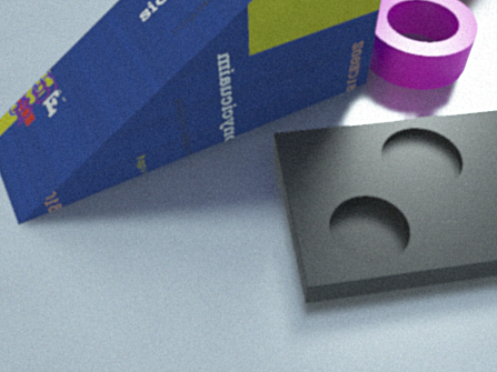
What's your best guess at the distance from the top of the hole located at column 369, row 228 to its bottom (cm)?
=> Approx. 0.6 cm.
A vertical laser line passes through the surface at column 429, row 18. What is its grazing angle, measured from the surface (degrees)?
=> Approx. 0°.
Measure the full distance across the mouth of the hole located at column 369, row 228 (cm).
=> Approx. 2.7 cm.
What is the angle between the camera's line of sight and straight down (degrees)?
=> Approx. 38°.
